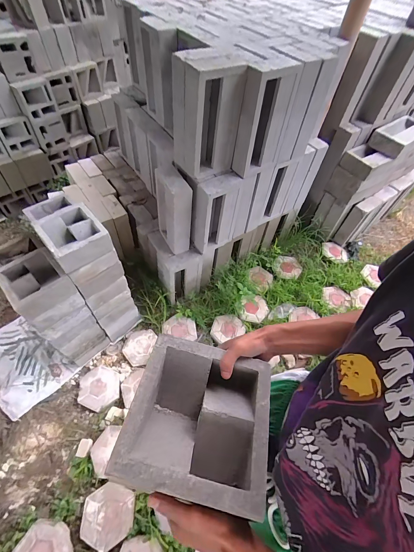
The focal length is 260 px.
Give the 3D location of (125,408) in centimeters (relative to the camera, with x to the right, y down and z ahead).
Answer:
(-40.3, 65.6, 128.2)

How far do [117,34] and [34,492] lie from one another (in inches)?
97.08

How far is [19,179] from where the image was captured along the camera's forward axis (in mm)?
1677

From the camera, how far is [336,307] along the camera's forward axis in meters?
1.665

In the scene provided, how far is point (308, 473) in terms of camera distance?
0.982 feet

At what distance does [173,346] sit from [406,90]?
2.215 meters

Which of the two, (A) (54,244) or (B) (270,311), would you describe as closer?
(A) (54,244)

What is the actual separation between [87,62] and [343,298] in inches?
85.55

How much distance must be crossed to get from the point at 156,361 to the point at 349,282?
1.732 metres

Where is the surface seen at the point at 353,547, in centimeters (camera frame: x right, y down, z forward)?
(13.8, 25.5, 24.4)

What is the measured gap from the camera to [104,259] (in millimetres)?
1040

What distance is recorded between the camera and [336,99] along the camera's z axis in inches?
58.33

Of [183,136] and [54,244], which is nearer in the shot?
[54,244]

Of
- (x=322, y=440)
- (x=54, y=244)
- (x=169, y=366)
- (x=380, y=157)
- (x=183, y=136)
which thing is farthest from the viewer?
(x=380, y=157)

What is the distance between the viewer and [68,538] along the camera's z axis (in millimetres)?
996

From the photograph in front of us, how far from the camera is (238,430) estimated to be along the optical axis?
37.7 centimetres

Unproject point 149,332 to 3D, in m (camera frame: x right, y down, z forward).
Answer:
(-0.332, 0.325, 1.495)

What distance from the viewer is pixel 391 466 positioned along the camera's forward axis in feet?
0.690

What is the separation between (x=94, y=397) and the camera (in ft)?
4.195

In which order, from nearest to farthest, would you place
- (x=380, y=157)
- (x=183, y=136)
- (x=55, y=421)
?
(x=183, y=136), (x=55, y=421), (x=380, y=157)

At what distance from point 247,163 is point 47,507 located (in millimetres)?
1791

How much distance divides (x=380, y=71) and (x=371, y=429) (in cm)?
206.6

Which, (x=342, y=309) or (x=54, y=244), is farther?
(x=342, y=309)
